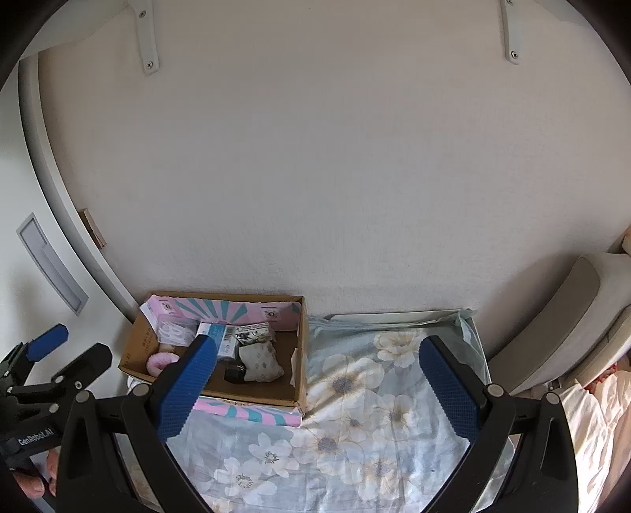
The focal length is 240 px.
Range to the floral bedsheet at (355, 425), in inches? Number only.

12.0

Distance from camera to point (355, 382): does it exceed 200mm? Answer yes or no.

Yes.

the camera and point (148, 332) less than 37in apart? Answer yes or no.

Yes.

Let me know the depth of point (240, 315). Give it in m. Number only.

0.399

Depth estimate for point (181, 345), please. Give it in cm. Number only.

41.1

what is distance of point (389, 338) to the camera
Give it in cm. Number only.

40.7

